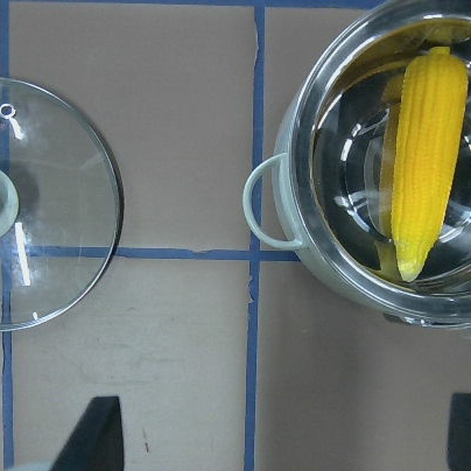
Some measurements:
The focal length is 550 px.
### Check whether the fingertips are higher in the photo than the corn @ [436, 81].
No.

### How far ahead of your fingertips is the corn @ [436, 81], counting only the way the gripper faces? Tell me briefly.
11.9 inches from the fingertips.

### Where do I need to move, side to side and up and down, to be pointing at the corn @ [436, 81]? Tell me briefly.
Move 5.1 inches right and 5.3 inches up to align with the corn @ [436, 81].

